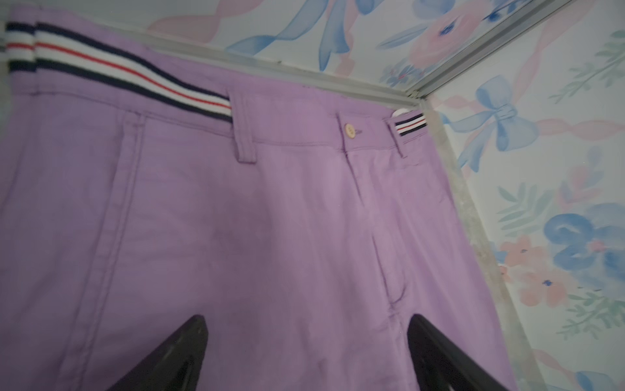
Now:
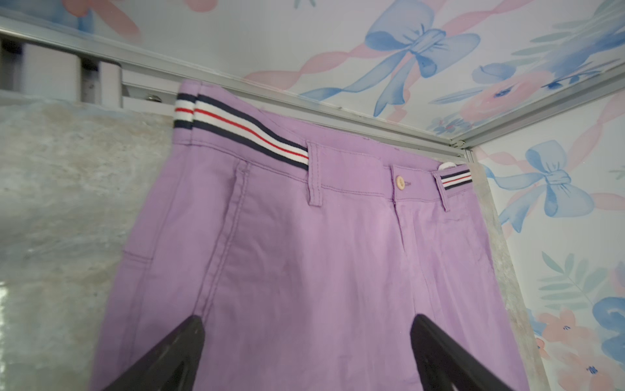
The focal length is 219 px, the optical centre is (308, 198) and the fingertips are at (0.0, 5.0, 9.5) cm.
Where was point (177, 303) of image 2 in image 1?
[48, 299]
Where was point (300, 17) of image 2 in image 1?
out of view
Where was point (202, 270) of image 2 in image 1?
[86, 254]
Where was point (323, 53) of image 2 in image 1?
out of view
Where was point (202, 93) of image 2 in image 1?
[45, 21]
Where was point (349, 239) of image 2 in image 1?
[296, 195]
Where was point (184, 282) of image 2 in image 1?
[55, 271]
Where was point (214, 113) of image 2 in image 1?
[69, 48]
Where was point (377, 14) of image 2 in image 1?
out of view
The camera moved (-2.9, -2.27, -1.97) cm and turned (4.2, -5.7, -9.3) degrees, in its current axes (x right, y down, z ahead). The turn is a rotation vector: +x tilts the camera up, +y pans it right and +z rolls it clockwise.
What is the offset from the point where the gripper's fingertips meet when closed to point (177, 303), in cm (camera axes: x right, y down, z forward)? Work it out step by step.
In image 1: (48, 299)
Lens distortion: small
With the camera's turn undone = (48, 299) rotated by (-4.2, 5.7, 9.3) degrees = (76, 268)
Shift in x = 76 - 177 = -101 px
Pixels from centre = 76 - 308 = -232 px
Depth = (focal length · move right - pixels from centre · move ahead) / shift = (219 · (-2.9) - (-232) · (-1.97)) / (-101) = (-635.1 - 457.04) / (-101) = -1092.14 / (-101) = 10.8 cm
Right of the camera ≈ -6.5 cm
Down from the camera ≈ 4.9 cm
From the fingertips = (right, down, depth) - fingertips = (-6.5, 4.9, 10.8) - (0.0, 5.0, 9.5) = (-6.5, -0.1, 1.3) cm
Between the fingers? no
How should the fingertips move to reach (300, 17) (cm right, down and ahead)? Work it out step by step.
In image 1: out of view, so can't triangulate
Estimated depth ≈ 17.7 cm
Right of the camera ≈ -0.6 cm
Down from the camera ≈ -13.8 cm
From the fingertips = (right, down, depth) - fingertips = (-0.6, -13.8, 17.7) - (0.0, 5.0, 9.5) = (-0.6, -18.8, 8.2) cm
Between the fingers? no
